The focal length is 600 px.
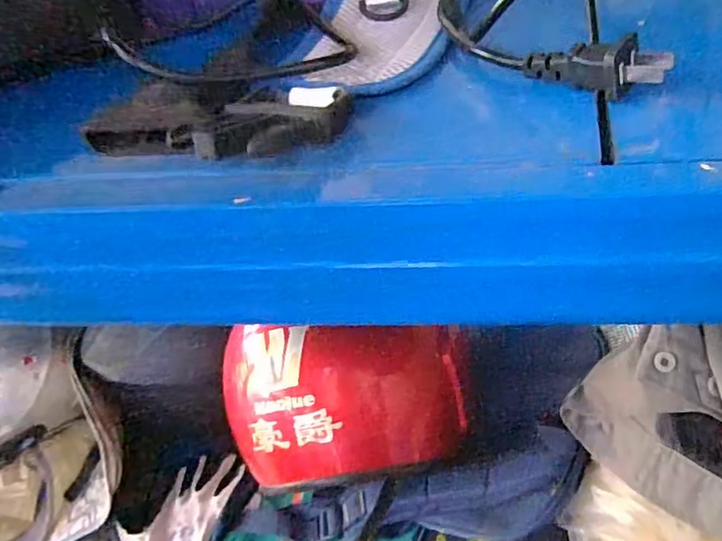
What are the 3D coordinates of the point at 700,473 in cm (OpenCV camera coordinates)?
(28.0, 16.9, 44.8)

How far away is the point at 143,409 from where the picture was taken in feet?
2.464

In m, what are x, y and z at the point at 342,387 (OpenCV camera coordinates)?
(-0.011, 0.106, 0.563)

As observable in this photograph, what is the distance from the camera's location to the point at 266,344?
1.788 ft

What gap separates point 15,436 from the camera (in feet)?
2.585

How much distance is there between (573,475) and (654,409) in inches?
4.08

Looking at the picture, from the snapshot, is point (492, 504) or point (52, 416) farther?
point (52, 416)

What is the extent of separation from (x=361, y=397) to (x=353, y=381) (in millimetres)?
18

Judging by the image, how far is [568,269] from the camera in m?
0.245

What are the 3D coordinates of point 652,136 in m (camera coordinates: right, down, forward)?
(0.117, -0.054, 0.224)

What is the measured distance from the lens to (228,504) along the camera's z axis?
2.329ft

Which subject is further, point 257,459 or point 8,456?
point 8,456

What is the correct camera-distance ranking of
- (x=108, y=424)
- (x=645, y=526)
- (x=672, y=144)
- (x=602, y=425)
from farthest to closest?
(x=108, y=424) → (x=602, y=425) → (x=645, y=526) → (x=672, y=144)

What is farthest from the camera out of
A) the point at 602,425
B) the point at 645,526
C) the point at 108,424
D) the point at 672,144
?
the point at 108,424

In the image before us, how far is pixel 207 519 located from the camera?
2.308 ft

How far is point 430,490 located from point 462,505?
0.035 meters

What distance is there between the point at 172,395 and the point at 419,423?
12.79 inches

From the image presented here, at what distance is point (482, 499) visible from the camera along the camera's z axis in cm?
55.8

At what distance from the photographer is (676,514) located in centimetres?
45.4

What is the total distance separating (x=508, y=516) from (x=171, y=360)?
42.5 cm

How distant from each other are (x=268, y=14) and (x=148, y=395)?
20.89 inches

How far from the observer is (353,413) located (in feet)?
1.867

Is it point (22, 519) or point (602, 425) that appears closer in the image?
point (602, 425)
